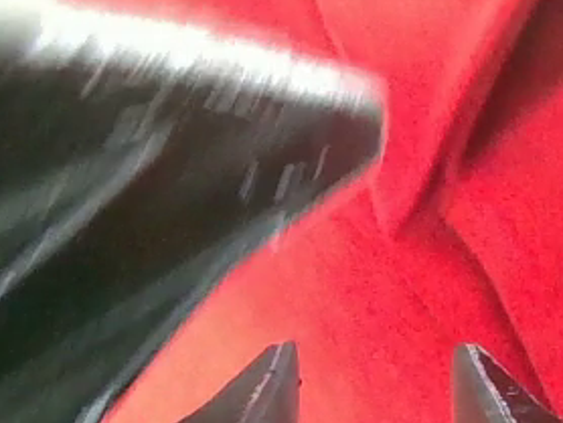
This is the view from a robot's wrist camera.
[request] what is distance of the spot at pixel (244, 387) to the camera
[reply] 0.118 metres.
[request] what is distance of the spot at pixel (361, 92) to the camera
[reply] 0.099 metres.
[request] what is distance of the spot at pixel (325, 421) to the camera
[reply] 0.205 metres.
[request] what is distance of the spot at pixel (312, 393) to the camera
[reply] 0.207 metres.
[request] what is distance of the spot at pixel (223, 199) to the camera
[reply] 0.091 metres.
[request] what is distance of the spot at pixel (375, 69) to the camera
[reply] 0.192 metres.
